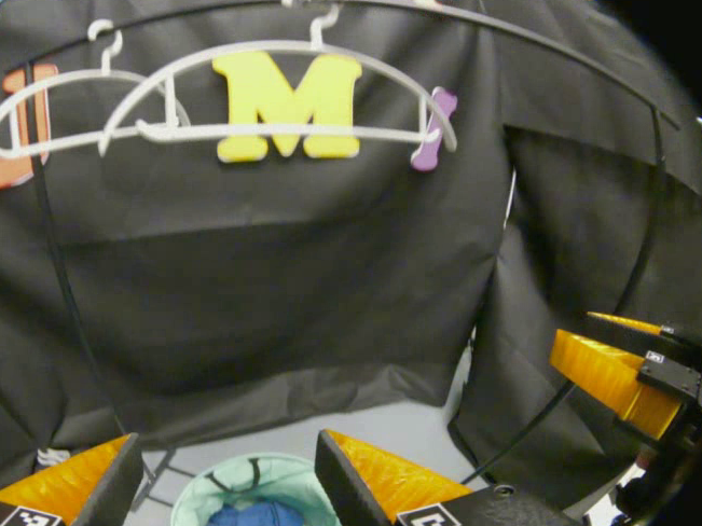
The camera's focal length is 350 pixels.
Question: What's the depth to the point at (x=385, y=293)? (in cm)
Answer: I'd say 98 centimeters.

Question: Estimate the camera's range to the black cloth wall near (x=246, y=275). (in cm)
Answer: Its depth is about 79 centimeters.

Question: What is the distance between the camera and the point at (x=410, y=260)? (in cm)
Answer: Roughly 94 centimeters from the viewpoint.

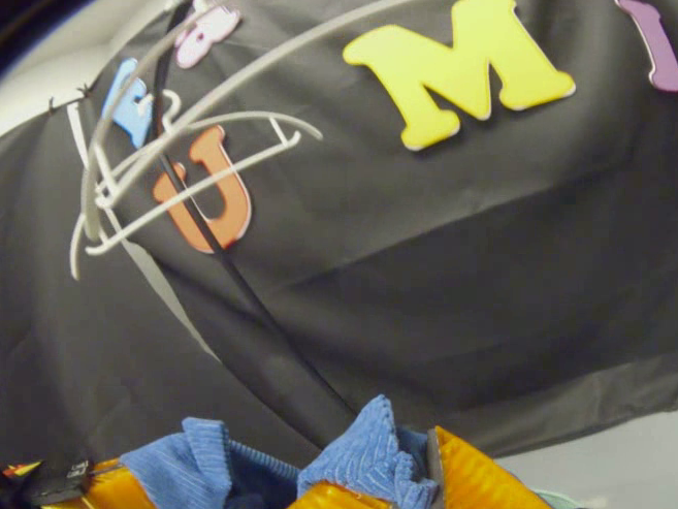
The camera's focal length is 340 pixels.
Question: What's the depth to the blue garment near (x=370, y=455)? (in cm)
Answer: I'd say 9 centimeters.

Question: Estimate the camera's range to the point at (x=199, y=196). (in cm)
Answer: Its depth is about 72 centimeters.

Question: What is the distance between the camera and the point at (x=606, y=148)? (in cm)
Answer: Roughly 41 centimeters from the viewpoint.

